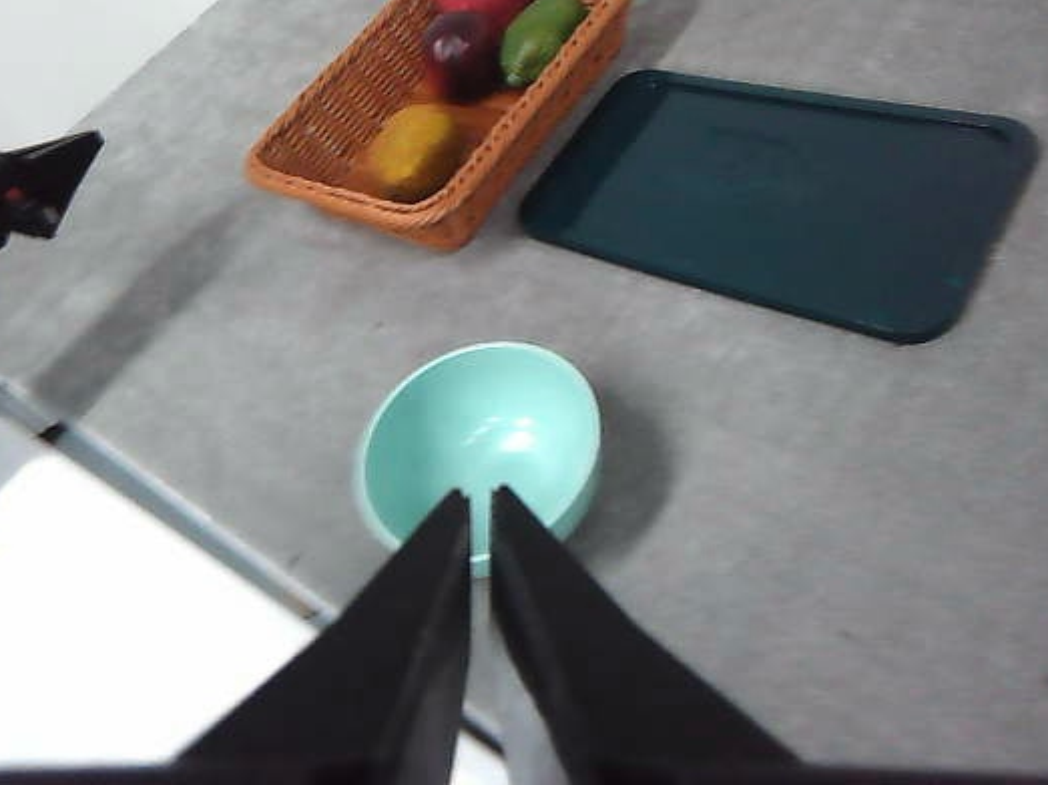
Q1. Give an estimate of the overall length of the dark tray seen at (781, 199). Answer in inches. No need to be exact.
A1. ~11 in.

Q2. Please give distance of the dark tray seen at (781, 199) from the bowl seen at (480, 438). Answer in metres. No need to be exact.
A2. ~0.23 m.

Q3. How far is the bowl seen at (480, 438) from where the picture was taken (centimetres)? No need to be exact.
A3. ~48 cm.

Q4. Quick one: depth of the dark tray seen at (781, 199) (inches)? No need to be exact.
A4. ~21 in.

